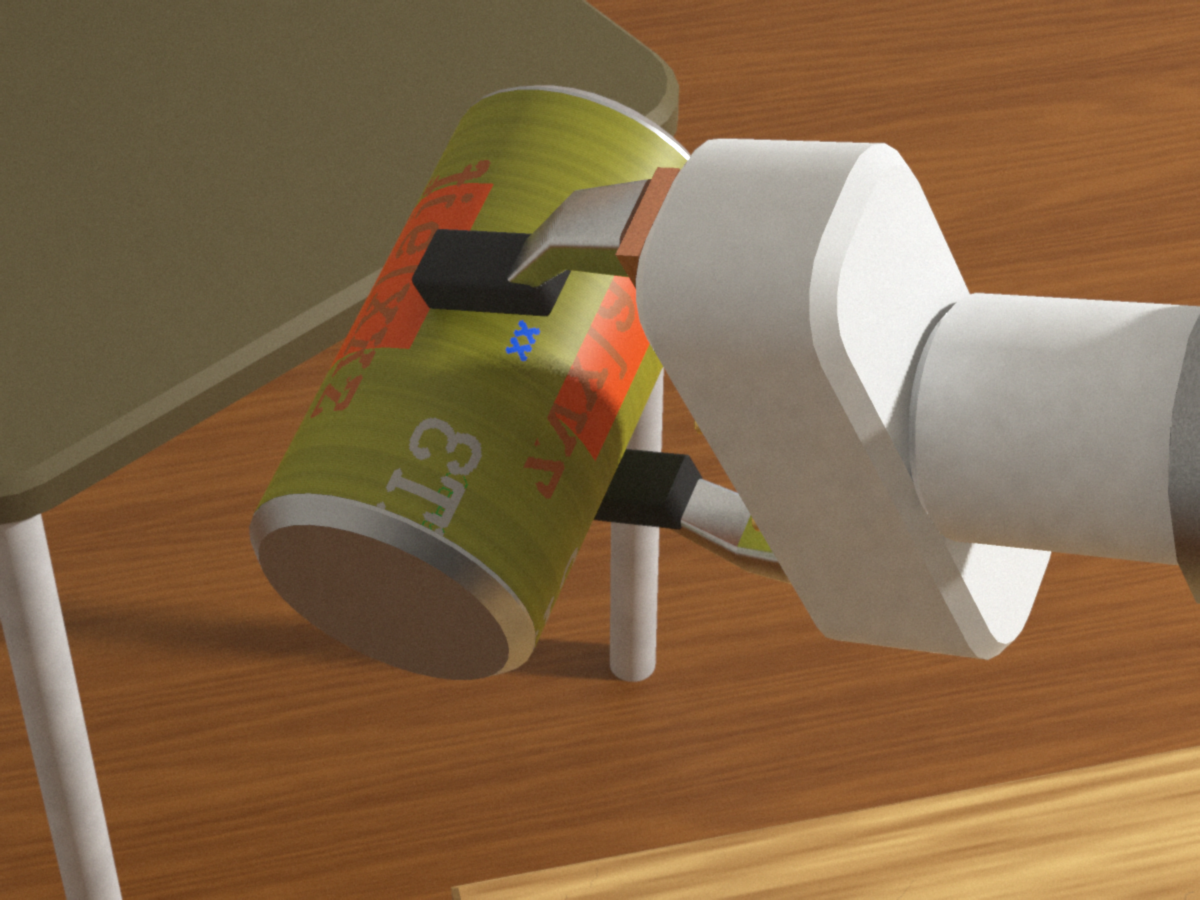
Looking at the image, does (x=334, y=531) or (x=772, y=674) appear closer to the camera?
(x=334, y=531)

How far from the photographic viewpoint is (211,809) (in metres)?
1.73

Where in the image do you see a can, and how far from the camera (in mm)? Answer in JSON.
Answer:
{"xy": [469, 413], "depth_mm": 607}

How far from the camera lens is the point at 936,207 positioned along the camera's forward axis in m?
2.08

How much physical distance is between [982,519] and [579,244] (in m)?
0.10

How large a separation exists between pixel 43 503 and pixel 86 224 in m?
0.16

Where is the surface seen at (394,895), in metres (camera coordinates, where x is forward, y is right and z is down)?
(1.687, -0.118, 0.257)

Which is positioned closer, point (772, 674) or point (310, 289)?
point (310, 289)

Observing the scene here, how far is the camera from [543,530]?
2.004ft

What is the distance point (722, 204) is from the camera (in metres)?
0.56

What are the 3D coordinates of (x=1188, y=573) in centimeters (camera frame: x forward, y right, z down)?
(54.3, 10.9, 2.3)

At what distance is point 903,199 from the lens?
0.56m

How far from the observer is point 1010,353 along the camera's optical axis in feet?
1.84

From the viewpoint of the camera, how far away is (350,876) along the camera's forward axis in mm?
1695

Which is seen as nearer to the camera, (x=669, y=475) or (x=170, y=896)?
(x=669, y=475)

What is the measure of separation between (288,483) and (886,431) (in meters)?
0.13

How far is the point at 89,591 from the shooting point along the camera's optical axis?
6.032 ft

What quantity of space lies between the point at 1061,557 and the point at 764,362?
4.380 feet
